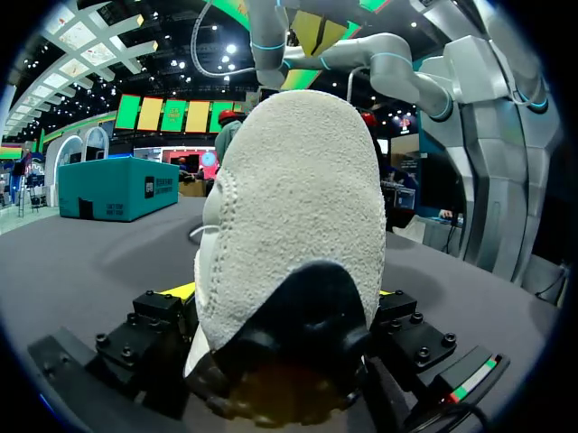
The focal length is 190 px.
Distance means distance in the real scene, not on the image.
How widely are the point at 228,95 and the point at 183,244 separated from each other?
5.46 metres

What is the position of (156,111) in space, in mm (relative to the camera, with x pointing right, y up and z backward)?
(-3553, 2955, -3925)

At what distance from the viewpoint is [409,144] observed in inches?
142.65

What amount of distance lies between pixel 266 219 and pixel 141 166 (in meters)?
0.45

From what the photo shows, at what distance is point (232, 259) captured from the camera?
2.07 inches

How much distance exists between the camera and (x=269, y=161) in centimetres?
5.9

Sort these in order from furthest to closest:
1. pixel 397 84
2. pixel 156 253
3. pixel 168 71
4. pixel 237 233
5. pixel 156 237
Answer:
pixel 168 71, pixel 397 84, pixel 156 237, pixel 156 253, pixel 237 233

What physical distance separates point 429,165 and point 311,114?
130.8cm

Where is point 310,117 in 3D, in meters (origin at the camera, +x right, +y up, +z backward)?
(0.010, 0.035, -0.062)

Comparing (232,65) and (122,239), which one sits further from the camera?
(232,65)

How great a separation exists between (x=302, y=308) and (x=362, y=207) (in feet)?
0.12

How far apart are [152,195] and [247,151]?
1.624 ft

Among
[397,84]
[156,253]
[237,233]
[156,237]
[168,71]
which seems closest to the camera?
[237,233]

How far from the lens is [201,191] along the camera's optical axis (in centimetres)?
351.4

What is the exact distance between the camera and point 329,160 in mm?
60

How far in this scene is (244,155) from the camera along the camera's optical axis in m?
0.06

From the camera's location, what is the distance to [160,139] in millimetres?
4138

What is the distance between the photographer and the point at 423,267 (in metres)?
0.21

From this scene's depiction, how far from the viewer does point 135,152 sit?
400.8 centimetres

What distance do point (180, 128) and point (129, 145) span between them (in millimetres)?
1688

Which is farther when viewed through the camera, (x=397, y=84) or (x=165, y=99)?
(x=165, y=99)

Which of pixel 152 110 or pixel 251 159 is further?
pixel 152 110

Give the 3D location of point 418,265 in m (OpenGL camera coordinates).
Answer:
(0.196, -0.072, -0.218)
